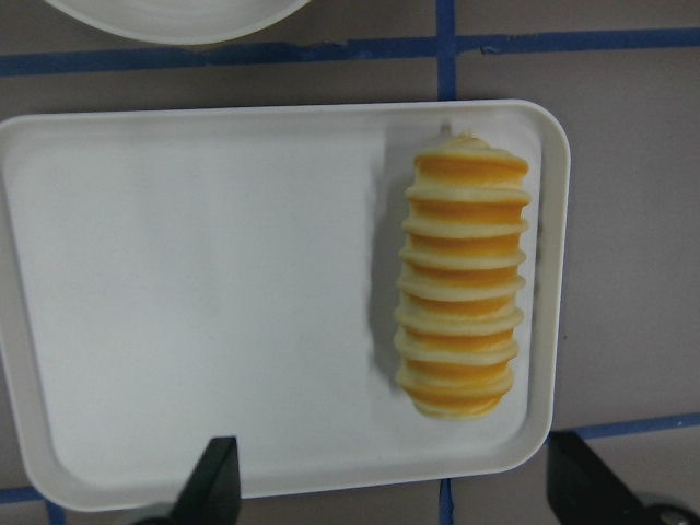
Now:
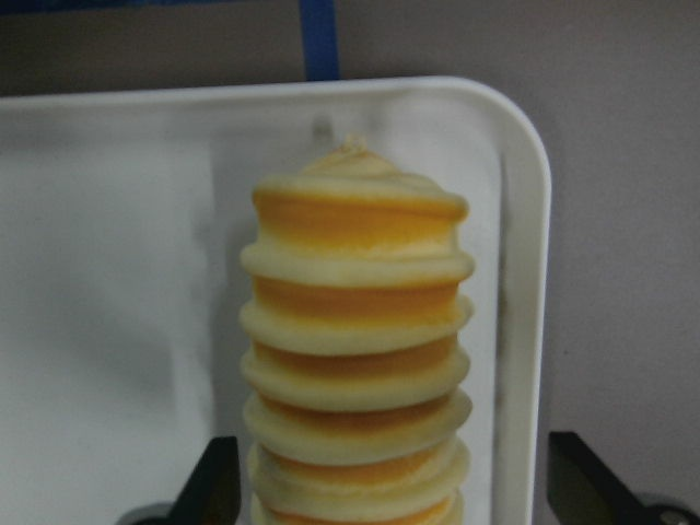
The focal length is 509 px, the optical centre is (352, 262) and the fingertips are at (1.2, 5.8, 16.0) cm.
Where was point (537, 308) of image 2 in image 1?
[562, 230]
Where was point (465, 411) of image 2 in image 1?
[523, 281]
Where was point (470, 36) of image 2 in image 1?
[527, 78]
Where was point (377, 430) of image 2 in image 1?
[479, 282]
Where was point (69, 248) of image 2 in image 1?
[306, 189]
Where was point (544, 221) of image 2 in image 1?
[566, 179]
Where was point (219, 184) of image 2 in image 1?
[388, 156]
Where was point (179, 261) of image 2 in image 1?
[364, 198]
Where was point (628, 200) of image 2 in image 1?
[612, 172]
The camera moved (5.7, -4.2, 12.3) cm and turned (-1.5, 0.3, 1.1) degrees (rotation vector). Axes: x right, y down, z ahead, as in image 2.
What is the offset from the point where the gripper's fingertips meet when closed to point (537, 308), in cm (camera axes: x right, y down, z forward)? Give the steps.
Match in image 1: (562, 230)
Lens distortion: small
Corrected for the turn = (562, 230) rotated by (1.5, -0.3, -1.1) degrees = (559, 213)
Parallax in y = 213 - 308 = -95 px
Pixels from centre = 213 - 262 = -49 px
Depth = (focal length · move down - pixels from centre · move ahead) / parallax = (509 · (-4.2) - (-49) · 12.3) / (-95) = (-2137.8 - (-602.7)) / (-95) = -1535.1 / (-95) = 16.2 cm
Right of the camera = (x - centre x) · depth / focal length = (537 - 352) · 16.2 / 509 = 5.9 cm
Down from the camera = (y - centre y) · depth / focal length = (308 - 262) · 16.2 / 509 = 1.5 cm
From the fingertips = (right, down, depth) - fingertips = (5.9, 1.5, 16.2) - (1.2, 5.8, 16.0) = (4.7, -4.3, 0.2) cm
Would closing now pinch that exact spot? no
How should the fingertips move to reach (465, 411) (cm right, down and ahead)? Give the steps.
Match in image 1: (523, 281)
Lens distortion: small
Corrected for the turn = (523, 281) rotated by (1.5, -0.3, -1.1) degrees = (520, 264)
Parallax in y = 264 - 411 = -147 px
Pixels from centre = 264 - 262 = 2 px
Depth = (focal length · move down - pixels from centre · move ahead) / parallax = (509 · (-4.2) - 2 · 12.3) / (-147) = (-2137.8 - 24.6) / (-147) = -2162.4 / (-147) = 14.7 cm
Right of the camera = (x - centre x) · depth / focal length = (465 - 352) · 14.7 / 509 = 3.3 cm
Down from the camera = (y - centre y) · depth / focal length = (411 - 262) · 14.7 / 509 = 4.3 cm
From the fingertips = (right, down, depth) - fingertips = (3.3, 4.3, 14.7) - (1.2, 5.8, 16.0) = (2.1, -1.5, -1.3) cm
Would closing now pinch that exact spot? maybe
